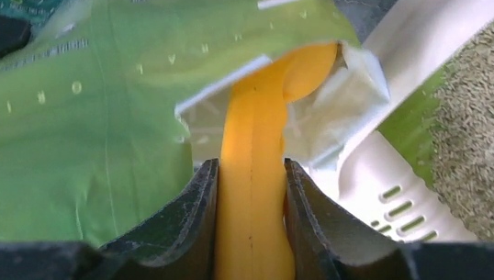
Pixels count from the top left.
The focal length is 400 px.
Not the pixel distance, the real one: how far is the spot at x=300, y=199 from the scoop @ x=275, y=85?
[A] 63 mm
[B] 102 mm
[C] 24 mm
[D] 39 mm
A
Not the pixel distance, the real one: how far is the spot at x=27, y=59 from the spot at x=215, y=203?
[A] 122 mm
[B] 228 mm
A
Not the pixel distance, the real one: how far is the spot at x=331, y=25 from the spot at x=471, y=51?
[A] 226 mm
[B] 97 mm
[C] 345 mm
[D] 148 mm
D
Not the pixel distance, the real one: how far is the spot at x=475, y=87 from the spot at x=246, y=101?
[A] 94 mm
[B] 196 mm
B
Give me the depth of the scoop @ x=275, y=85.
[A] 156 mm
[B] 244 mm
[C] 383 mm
A
